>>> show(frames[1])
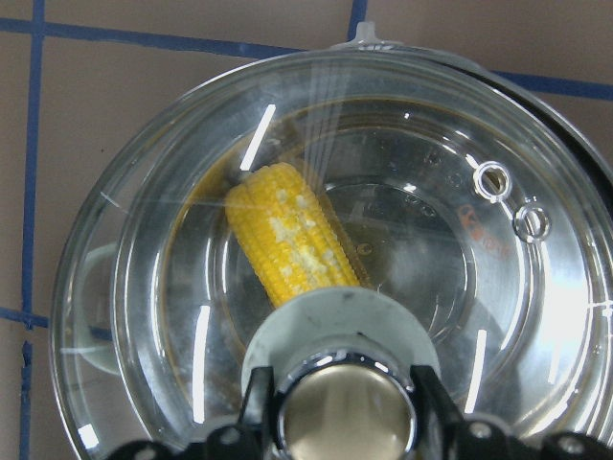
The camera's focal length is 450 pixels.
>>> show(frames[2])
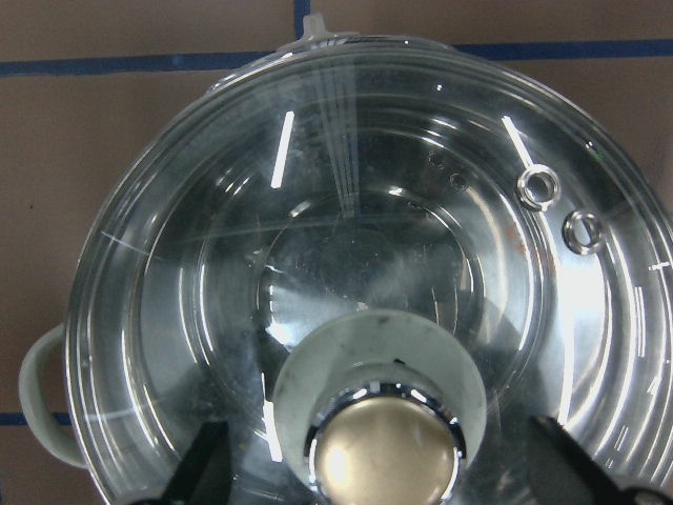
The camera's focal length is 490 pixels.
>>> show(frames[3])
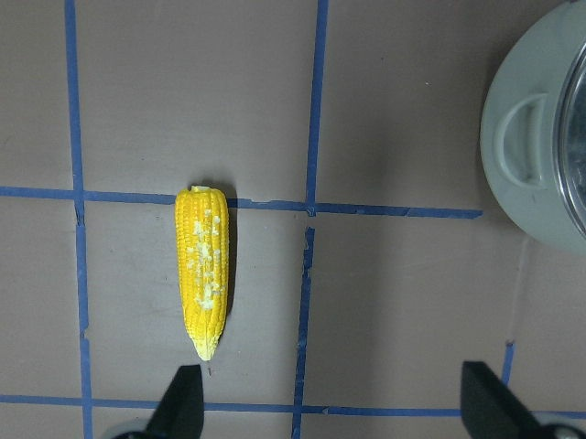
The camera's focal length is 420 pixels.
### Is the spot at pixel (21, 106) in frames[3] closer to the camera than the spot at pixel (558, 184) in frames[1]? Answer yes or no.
No.

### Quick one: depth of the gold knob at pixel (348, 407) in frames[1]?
About 13.3cm.

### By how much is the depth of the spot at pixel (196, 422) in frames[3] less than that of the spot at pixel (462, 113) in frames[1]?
6.9cm.

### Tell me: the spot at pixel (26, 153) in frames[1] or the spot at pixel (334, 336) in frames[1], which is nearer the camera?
The spot at pixel (334, 336) in frames[1].

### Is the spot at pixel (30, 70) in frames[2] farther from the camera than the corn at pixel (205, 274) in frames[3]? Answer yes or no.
No.

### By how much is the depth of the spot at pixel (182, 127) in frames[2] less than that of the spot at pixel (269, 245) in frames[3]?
27.1cm.

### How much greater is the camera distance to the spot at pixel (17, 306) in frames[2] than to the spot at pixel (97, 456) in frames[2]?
About 13.4cm.

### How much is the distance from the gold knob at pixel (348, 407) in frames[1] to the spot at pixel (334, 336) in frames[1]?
About 2.5cm.

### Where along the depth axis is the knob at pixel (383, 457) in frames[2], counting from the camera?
About 13.2cm.

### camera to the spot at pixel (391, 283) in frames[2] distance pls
About 29.0cm.

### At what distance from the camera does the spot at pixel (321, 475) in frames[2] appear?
About 13.6cm.

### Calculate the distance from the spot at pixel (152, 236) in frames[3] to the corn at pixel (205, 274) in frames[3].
About 8.3cm.

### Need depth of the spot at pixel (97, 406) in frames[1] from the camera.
About 20.5cm.

